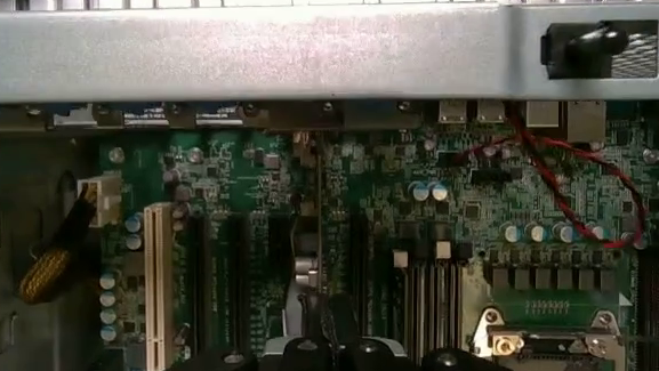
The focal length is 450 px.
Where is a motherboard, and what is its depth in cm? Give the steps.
Position in the image: (442, 228)
Opposite edges: (99, 230), (637, 261)
Size in pixels = sqrt((637 - 99)**2 + (261 - 230)**2) = 539 px
Physical size ~ 27.7 cm
Distance = focal length * physical size / size in pixels = 450 * 27.7 / 539 = 23.1 cm
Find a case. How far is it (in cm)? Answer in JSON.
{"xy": [272, 51], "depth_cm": 7.9}
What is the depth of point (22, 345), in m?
0.188
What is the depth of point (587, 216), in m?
0.224
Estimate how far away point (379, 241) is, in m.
0.231
